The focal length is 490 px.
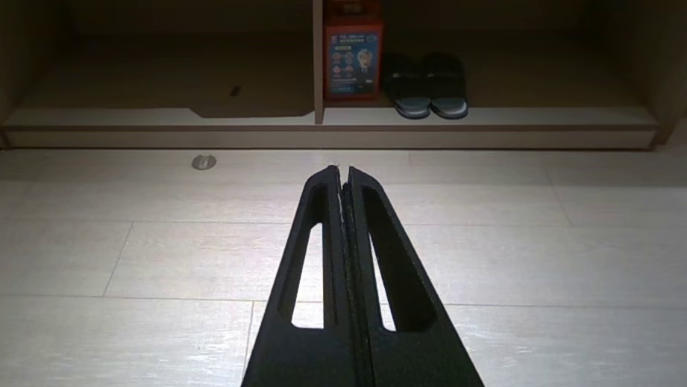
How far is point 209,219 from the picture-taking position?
3.313ft

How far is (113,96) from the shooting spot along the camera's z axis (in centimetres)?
121.8

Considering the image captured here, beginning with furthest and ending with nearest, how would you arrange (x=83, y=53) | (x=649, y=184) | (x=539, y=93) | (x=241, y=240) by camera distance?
(x=83, y=53) > (x=539, y=93) > (x=649, y=184) > (x=241, y=240)

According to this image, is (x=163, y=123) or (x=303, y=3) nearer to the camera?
(x=163, y=123)

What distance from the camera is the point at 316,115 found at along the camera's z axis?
1138 mm

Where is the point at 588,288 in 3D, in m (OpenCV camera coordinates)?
(0.446, 0.174, 0.922)

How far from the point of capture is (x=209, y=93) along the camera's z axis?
123.8cm

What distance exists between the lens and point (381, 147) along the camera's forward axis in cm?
119.4

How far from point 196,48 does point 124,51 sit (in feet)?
0.707

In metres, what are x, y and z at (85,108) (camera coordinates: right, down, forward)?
(-0.655, -0.216, 1.177)

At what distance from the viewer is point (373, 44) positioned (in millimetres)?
1136

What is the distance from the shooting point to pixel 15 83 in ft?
3.838

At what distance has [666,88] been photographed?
1.163 metres

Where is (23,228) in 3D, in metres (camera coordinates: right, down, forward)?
(-0.683, 0.075, 0.971)

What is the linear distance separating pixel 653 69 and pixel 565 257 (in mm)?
556

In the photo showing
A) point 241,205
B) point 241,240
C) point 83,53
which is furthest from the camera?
point 83,53

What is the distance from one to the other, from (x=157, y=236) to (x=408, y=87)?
68.9 cm

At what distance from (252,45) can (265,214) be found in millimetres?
624

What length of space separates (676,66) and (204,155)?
1079mm

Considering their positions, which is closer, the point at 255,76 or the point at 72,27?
the point at 255,76

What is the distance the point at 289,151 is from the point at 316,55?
248 mm

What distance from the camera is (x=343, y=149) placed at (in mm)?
1191

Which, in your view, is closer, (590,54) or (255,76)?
(255,76)
